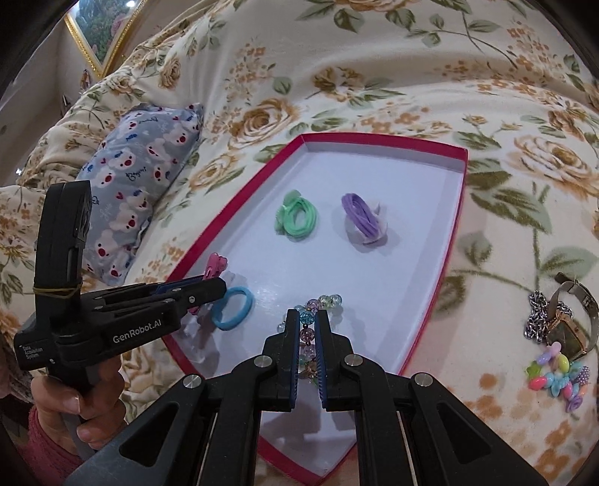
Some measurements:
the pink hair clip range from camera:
192 mm
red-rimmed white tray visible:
true
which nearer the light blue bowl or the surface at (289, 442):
not visible
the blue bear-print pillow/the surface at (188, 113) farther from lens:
the surface at (188, 113)
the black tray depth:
no black tray visible
